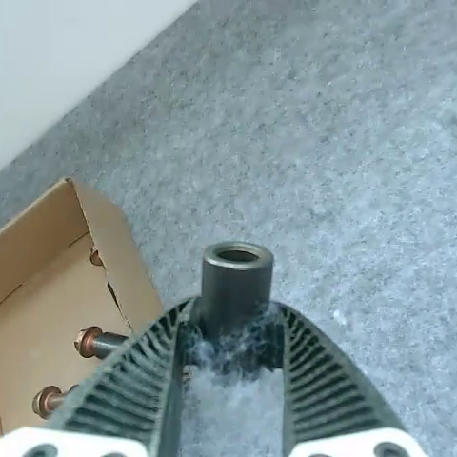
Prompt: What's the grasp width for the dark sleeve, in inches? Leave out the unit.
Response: 0.7

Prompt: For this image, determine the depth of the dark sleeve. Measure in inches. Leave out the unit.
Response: 4.2

